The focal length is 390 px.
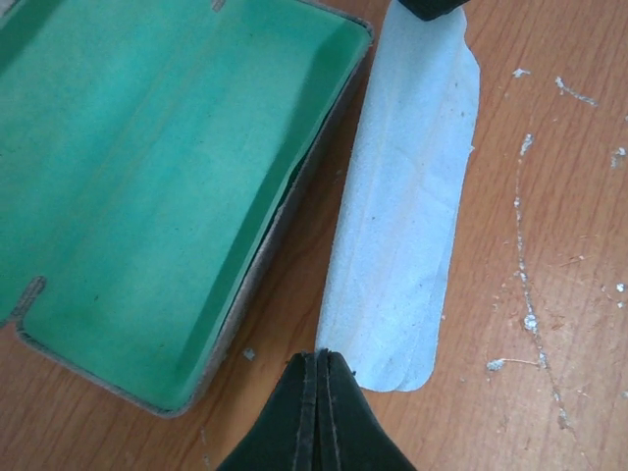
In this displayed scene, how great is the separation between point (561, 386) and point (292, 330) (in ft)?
0.322

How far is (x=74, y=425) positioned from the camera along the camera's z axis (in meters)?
0.133

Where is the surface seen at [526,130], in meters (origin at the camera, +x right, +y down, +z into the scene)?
(0.091, -0.045, 0.160)

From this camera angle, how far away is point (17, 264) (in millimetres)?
129

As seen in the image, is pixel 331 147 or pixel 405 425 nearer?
pixel 405 425

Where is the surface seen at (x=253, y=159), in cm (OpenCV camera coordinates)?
(-2.3, -3.1, 15.6)

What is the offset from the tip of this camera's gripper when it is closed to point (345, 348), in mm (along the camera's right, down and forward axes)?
(9, -2, 17)

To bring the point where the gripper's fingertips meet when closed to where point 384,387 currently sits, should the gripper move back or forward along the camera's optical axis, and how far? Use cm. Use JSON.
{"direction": "forward", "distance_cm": 3.5}

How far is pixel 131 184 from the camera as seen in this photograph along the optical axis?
0.151 metres

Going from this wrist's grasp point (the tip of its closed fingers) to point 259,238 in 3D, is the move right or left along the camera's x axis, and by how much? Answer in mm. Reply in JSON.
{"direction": "left", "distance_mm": 19}

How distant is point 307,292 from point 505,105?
0.116 metres

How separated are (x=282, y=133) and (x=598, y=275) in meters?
0.135

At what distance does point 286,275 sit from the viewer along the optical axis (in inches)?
5.74

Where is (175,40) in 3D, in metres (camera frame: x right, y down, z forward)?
(-0.055, -0.079, 0.154)

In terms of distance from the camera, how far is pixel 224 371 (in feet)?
0.451

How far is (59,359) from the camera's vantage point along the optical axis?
0.123 meters

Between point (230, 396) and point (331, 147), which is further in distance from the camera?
point (331, 147)

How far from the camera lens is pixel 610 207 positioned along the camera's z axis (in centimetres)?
15.2

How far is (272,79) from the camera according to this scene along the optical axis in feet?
0.542

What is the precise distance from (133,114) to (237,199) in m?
0.054

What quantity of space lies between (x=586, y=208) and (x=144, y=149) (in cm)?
17.8

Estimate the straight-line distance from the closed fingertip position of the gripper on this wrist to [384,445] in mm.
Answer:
42

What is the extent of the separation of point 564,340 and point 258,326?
112mm

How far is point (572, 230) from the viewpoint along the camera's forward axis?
0.491ft
